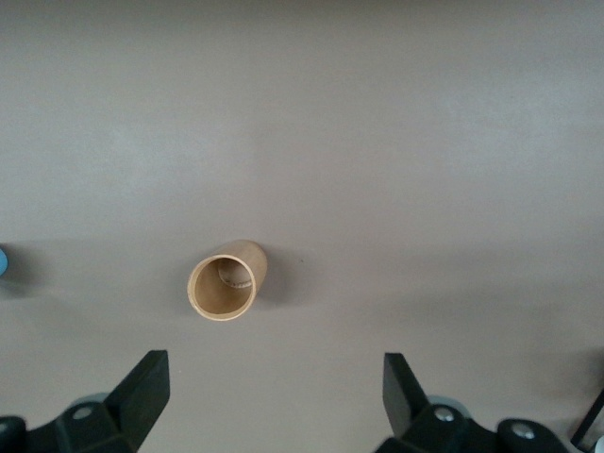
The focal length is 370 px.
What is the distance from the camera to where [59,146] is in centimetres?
53.3

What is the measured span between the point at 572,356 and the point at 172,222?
2.125 feet

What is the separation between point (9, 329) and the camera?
1.857 feet

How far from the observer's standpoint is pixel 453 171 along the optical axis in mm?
531

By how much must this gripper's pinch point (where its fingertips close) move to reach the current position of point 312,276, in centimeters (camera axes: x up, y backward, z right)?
(-1.4, -38.8, 2.4)

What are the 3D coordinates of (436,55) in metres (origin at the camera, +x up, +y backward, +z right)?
(0.244, -0.512, 0.187)

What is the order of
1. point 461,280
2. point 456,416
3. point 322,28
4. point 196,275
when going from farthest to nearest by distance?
point 461,280 > point 322,28 > point 196,275 > point 456,416

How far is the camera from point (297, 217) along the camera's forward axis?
0.541 metres

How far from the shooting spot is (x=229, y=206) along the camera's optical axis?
54.1 cm

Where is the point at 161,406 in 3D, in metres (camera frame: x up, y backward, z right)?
(-0.071, -0.143, -0.056)

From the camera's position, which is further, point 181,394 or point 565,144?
point 181,394

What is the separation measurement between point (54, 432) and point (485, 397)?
0.626m

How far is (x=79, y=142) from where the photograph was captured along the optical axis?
53.2 centimetres

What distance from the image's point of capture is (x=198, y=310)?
1.411 ft

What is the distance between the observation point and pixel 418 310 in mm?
556

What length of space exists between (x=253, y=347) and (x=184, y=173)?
28.5 cm

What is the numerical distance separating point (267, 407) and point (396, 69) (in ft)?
1.796

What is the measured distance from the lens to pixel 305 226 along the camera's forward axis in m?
0.543

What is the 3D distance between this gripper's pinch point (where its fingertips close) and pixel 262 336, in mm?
418

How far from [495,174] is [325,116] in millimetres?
263

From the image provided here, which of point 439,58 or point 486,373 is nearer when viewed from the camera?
point 439,58

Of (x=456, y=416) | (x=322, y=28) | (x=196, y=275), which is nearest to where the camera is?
(x=456, y=416)

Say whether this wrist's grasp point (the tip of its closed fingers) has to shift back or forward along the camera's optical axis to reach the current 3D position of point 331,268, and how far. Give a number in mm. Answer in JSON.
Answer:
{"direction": "forward", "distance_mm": 386}

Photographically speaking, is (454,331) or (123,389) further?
(454,331)

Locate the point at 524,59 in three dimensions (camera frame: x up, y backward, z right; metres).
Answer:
(0.238, -0.512, 0.311)

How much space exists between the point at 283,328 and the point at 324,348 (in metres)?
0.070

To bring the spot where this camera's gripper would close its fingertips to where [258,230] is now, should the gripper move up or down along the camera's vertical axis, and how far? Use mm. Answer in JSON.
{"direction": "up", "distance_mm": 56}
